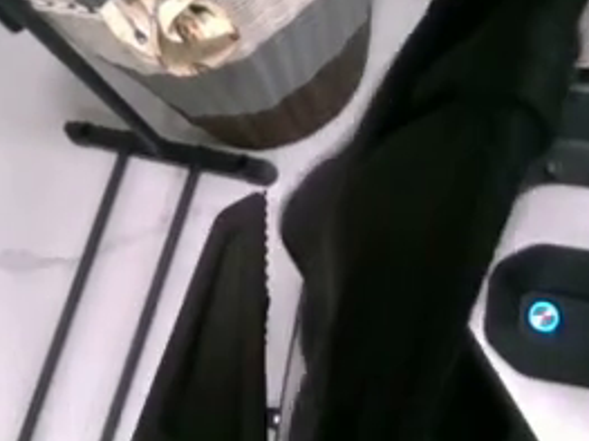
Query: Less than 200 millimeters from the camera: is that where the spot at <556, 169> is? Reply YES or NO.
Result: NO
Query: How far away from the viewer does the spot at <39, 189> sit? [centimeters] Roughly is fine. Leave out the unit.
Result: 130
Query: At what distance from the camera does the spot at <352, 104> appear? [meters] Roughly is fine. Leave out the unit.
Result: 1.22
